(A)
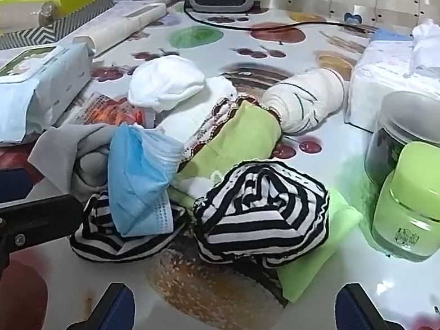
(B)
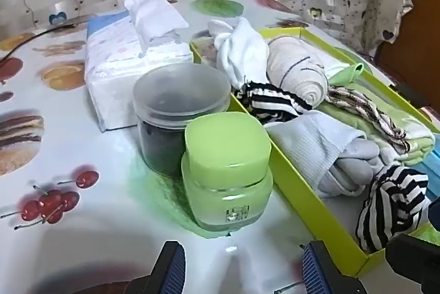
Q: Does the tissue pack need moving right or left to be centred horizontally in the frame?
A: Right
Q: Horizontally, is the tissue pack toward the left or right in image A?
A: Right
